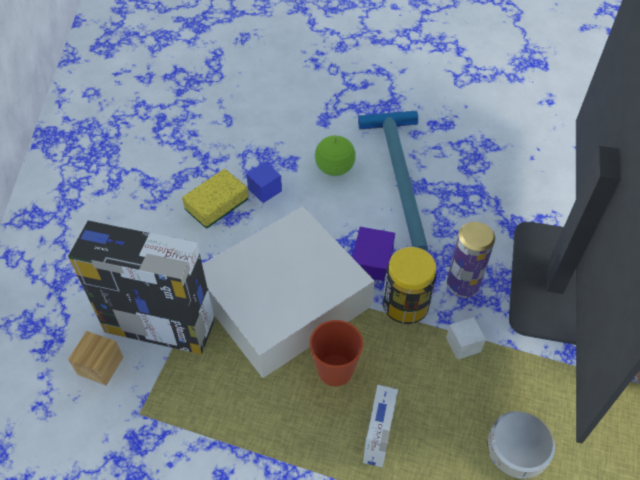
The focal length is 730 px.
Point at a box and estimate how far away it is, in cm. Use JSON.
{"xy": [284, 288], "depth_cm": 106.9}
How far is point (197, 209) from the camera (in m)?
1.21
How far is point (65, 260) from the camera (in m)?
1.19
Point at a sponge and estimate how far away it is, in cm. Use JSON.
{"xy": [215, 198], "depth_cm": 122.2}
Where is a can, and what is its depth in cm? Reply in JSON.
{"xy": [470, 259], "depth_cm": 105.8}
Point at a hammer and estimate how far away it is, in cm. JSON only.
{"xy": [399, 166], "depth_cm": 127.7}
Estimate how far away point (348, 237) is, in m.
1.22
